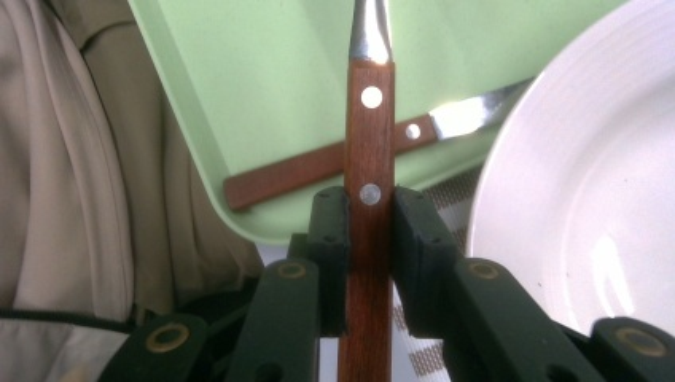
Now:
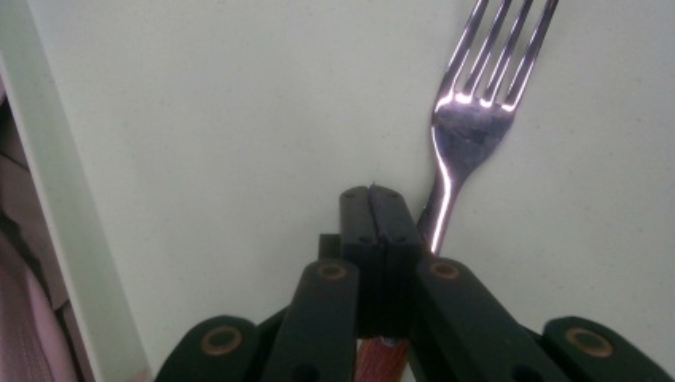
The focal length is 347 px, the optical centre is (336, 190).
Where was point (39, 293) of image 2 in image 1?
[65, 30]
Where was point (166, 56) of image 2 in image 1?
out of view
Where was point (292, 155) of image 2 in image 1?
out of view
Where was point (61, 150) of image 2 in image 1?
out of view
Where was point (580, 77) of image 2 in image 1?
out of view
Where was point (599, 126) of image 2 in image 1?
out of view
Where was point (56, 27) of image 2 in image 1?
out of view
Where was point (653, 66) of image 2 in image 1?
out of view
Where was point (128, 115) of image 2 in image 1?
out of view
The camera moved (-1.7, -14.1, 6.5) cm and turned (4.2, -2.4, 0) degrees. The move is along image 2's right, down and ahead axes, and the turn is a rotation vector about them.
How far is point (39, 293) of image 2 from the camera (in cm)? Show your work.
In image 1: (65, 30)
Lens distortion: small
With the camera's turn undone = (65, 30) rotated by (-4.2, 2.4, 0) degrees = (95, 64)
Parallax in y = 64 - 293 = -229 px
Pixels from centre = 64 - 190 = -126 px
Depth = (focal length * move down - pixels from centre * move ahead) / parallax = (347 * (-14.1) - (-126) * 6.5) / (-229) = (-4892.7 - (-819)) / (-229) = -4073.7 / (-229) = 17.8 cm
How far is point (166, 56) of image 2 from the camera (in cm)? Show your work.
In image 1: out of view, so can't triangulate
Estimated depth ≈ 12.8 cm
